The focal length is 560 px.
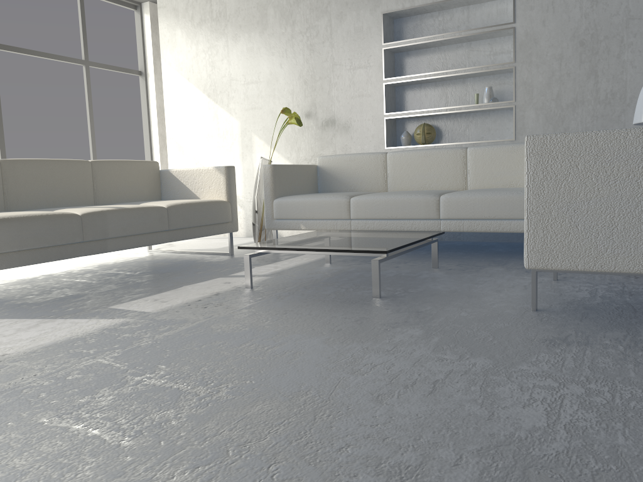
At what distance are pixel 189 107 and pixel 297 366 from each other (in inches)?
161

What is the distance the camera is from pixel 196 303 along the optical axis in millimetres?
2248

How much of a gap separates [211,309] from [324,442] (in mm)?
1192

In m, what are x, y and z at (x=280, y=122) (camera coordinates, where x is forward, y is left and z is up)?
(4.60, 0.34, 0.98)

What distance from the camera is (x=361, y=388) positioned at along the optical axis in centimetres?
127

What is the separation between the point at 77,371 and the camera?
4.82 feet

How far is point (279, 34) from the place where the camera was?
4.51m

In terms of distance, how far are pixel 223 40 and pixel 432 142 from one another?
6.65 ft

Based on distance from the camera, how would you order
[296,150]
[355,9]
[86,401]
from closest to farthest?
[86,401] < [355,9] < [296,150]

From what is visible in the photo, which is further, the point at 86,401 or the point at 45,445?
the point at 86,401

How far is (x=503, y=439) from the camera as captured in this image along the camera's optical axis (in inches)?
39.5

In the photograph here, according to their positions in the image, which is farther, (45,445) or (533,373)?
(533,373)

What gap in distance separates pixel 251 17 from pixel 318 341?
3707mm

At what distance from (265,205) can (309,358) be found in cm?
236

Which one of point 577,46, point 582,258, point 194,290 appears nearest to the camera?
point 582,258

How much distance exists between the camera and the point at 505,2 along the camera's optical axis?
12.6 ft

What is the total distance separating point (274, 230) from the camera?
3.76m

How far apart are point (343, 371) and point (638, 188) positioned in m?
1.05

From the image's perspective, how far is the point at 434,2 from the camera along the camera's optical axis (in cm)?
387

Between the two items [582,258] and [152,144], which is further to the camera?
[152,144]

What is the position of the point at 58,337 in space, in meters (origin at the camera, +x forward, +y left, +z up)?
(1.81, 0.85, -0.31)

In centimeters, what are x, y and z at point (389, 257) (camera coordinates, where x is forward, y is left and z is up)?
(229, -28, -7)

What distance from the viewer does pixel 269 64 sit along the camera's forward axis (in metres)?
4.59
